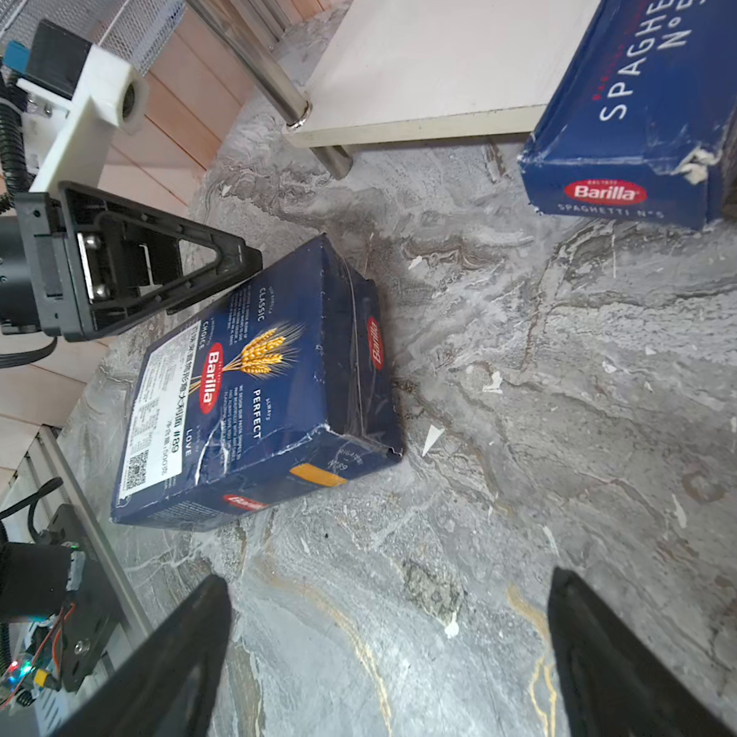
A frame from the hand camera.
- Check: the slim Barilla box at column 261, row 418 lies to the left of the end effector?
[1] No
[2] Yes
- 2
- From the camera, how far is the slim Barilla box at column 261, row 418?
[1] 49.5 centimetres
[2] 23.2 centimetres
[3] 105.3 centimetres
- 2
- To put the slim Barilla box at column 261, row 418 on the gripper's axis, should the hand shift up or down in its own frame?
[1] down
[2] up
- 1
